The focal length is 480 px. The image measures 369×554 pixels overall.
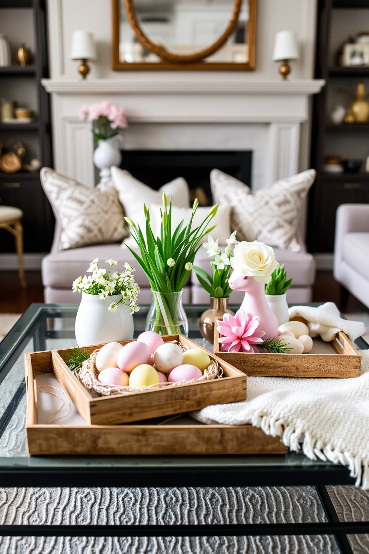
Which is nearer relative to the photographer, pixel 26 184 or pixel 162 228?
pixel 162 228

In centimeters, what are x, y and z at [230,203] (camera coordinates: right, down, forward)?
(26, -41, 269)

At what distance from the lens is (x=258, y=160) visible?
392 centimetres

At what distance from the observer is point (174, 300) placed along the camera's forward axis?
4.10ft

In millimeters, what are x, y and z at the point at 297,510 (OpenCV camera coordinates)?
(286, 593, 1217)

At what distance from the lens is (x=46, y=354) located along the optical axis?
3.58 ft

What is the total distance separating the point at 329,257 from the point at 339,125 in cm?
106

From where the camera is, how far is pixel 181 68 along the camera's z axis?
12.1 feet

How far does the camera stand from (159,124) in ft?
12.6

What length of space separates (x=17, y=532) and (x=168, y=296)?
24.1 inches

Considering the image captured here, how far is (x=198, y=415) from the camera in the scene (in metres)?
0.87

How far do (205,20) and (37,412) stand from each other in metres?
3.54

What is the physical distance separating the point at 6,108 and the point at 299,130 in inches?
91.5

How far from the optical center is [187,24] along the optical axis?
363cm

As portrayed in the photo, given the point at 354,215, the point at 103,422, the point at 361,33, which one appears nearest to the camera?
the point at 103,422

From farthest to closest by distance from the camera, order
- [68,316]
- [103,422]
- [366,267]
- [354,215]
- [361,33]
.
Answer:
[361,33], [354,215], [366,267], [68,316], [103,422]

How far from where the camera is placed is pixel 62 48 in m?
3.67

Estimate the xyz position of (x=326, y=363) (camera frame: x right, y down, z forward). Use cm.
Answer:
(32, 20, 109)

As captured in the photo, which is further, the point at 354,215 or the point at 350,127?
the point at 350,127

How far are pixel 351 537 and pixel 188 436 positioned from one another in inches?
25.3

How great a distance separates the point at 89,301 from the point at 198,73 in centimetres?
304

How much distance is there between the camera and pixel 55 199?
2.61 metres

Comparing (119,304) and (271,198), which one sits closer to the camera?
(119,304)
